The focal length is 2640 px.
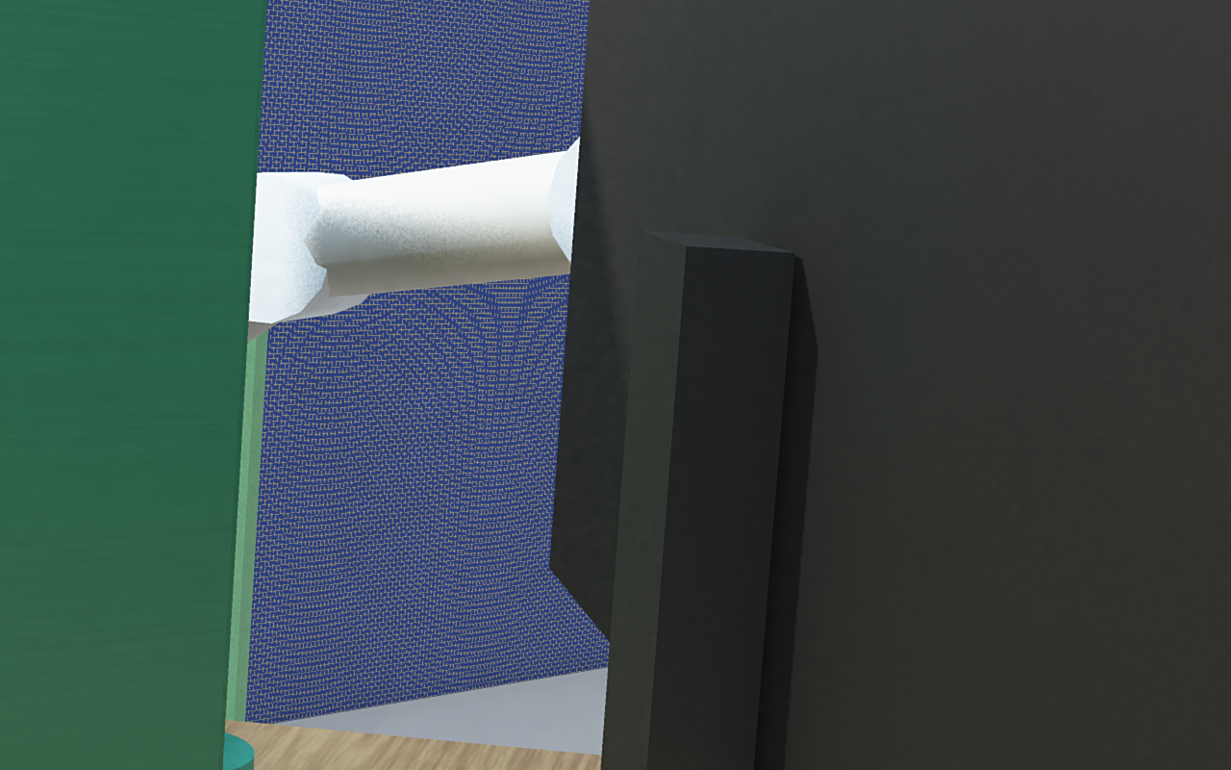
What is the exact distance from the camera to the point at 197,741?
963 mm

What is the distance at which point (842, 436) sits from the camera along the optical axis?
552 mm

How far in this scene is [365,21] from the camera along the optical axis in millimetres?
4600

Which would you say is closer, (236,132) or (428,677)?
(236,132)

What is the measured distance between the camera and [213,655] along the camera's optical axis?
0.963m

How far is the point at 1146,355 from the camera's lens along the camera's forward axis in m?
0.391

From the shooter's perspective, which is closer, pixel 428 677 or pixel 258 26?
pixel 258 26

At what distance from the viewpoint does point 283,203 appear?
1.301 meters

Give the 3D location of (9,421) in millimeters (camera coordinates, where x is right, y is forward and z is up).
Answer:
(-205, 893, -12)

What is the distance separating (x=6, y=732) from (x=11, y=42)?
0.235 meters

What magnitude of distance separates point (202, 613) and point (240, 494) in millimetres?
2457

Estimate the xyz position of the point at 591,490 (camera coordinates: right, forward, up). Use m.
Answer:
(-0.007, 0.837, -0.033)

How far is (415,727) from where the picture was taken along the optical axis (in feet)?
15.411

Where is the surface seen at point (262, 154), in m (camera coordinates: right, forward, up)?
(-0.597, 4.463, 0.389)

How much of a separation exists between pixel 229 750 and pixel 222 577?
0.185 metres

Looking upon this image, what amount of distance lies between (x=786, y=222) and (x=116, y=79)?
369mm

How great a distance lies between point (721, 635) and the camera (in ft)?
1.970

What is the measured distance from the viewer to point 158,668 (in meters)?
0.947

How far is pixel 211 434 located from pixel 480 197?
309mm

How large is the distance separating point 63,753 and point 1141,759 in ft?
1.995
